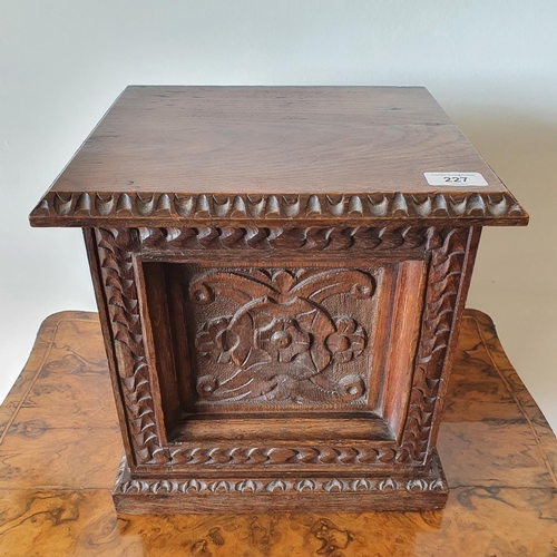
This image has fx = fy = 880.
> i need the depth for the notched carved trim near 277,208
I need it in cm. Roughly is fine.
64 cm.
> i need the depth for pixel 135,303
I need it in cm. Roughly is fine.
71 cm.
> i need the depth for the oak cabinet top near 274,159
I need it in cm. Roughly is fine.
70 cm.
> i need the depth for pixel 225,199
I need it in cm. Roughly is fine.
65 cm.
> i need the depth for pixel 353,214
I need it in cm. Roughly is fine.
64 cm.
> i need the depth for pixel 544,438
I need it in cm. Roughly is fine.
88 cm.
